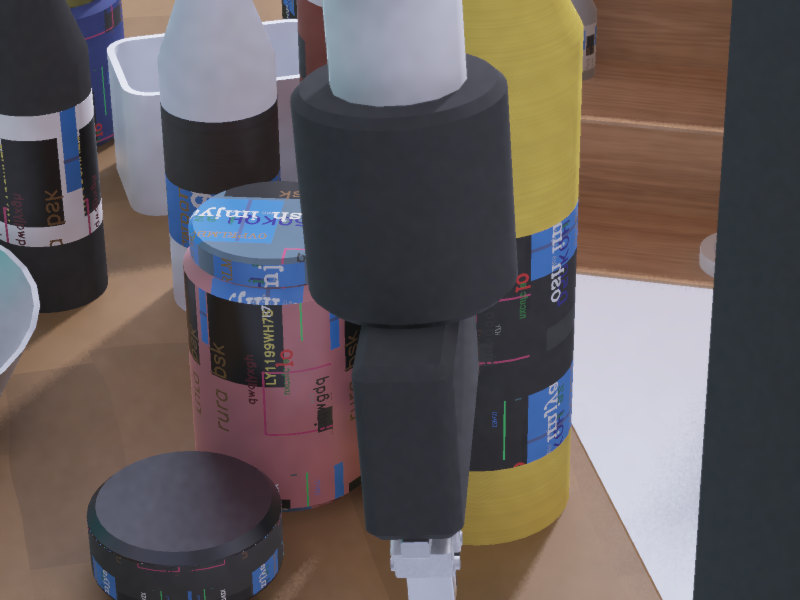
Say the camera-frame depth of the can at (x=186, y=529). Looks like 970 mm.
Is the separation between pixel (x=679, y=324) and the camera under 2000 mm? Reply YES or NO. NO.
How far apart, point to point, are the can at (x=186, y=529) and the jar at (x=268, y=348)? Estimated: 87 mm.
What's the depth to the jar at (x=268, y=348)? Its depth is about 990 mm.
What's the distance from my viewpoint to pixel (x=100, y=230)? The camera is 1205 mm from pixel (x=100, y=230).
